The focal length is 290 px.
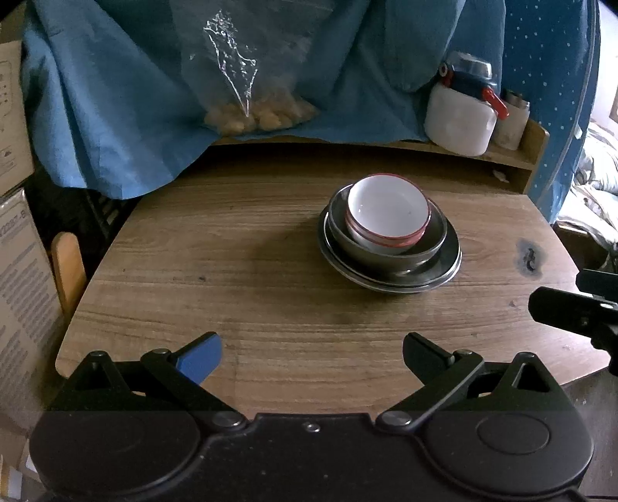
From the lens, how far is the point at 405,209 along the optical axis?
11.79 inches

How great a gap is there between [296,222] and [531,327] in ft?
1.082

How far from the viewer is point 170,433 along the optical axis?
0.048m

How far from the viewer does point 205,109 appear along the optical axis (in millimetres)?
352

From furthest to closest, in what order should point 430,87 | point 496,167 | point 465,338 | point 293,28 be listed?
point 496,167 > point 430,87 > point 293,28 > point 465,338

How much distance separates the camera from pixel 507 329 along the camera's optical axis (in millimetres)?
273

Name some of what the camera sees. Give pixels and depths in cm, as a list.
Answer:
- wooden table (231,270): 31.8 cm
- red handle (495,104): 31.9 cm
- blue cloth (154,96): 32.8 cm
- steel bowl (390,253): 28.0 cm

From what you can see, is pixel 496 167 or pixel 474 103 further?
pixel 496 167

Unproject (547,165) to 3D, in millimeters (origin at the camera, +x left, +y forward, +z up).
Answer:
(-510, 449, 205)

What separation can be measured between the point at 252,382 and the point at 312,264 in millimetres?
148

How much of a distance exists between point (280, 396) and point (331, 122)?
0.393m

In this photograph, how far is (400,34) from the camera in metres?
0.311

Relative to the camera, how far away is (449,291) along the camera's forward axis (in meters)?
0.308

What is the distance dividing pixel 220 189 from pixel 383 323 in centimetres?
30.3

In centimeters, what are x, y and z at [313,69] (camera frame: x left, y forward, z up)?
(-0.5, 38.2, 29.5)

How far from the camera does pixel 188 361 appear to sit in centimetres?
10.6

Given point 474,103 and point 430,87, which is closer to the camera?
point 474,103

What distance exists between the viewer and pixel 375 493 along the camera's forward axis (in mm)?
36
